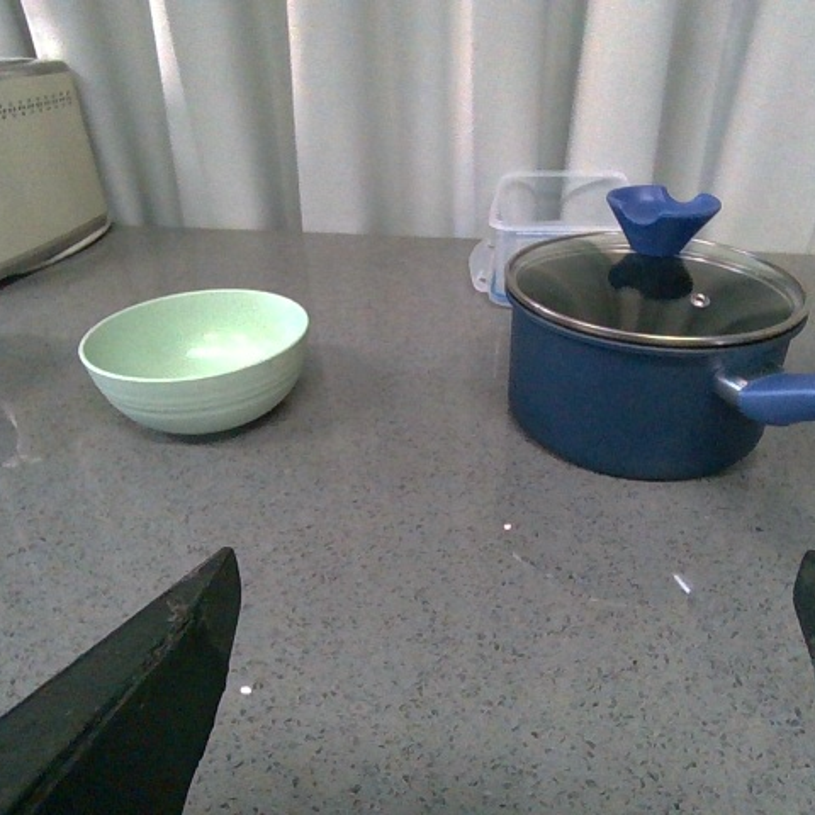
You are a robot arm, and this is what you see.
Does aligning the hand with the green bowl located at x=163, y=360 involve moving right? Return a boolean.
False
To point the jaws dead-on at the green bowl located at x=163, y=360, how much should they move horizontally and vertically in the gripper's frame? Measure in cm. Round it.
Left by 20 centimetres; down by 13 centimetres.
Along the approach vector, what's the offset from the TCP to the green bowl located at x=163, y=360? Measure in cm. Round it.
34 centimetres.
